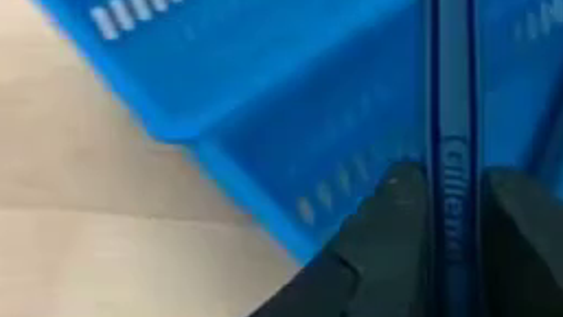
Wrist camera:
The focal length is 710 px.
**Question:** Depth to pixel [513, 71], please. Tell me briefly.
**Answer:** Approximately 0.223 m.

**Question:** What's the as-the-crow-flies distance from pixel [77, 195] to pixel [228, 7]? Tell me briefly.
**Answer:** Just about 0.087 m.

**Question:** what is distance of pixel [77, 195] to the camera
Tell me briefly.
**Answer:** Approximately 0.240 m.

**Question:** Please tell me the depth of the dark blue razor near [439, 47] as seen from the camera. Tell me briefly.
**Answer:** Maybe 0.109 m.

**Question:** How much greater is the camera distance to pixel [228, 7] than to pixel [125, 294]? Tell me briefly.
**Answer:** Around 0.052 m deeper.

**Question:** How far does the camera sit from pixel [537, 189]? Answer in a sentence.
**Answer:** I'd estimate 0.091 m.

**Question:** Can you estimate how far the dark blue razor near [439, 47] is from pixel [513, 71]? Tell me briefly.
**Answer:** Just about 0.126 m.

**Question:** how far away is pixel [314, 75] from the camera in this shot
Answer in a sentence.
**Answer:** Its depth is about 0.175 m.

